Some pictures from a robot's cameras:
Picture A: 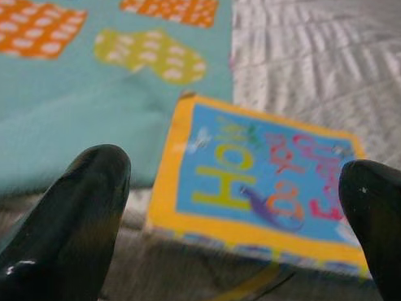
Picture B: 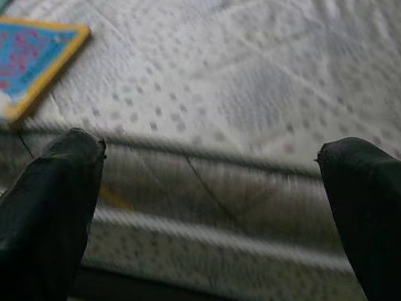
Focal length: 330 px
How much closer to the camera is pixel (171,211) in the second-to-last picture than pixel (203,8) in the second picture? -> 7.6 inches
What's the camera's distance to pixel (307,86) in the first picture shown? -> about 15.5 inches
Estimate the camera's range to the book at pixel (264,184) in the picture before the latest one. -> about 9.5 inches
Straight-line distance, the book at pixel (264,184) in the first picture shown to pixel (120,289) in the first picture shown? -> about 4.8 inches
